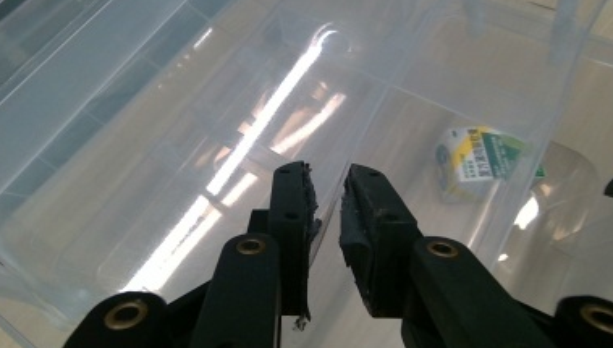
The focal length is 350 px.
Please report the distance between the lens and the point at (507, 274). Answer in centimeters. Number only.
27.6
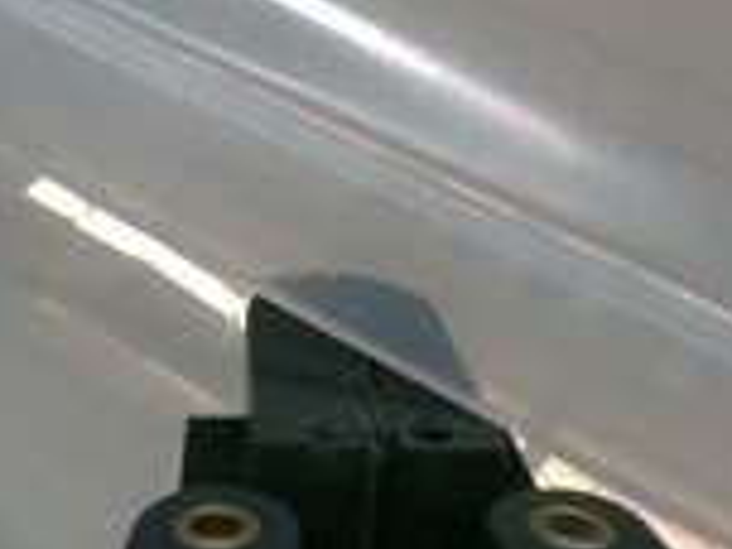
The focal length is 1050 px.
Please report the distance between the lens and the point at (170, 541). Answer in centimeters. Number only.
7.4
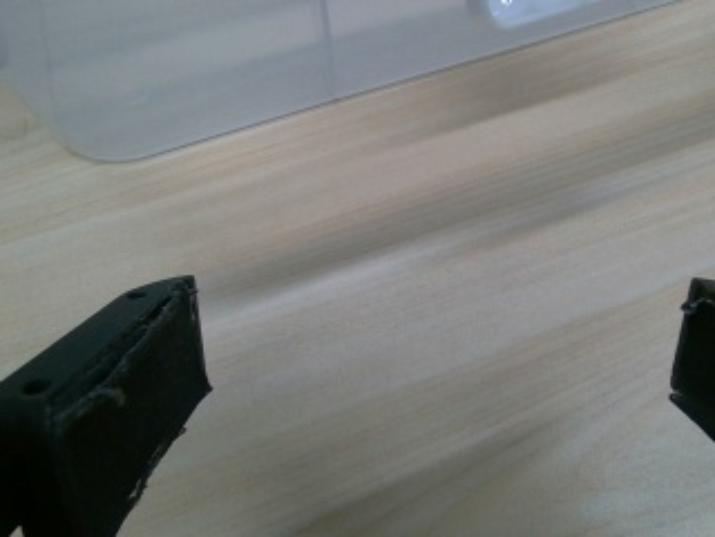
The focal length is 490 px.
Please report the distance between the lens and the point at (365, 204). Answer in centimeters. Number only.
15.1
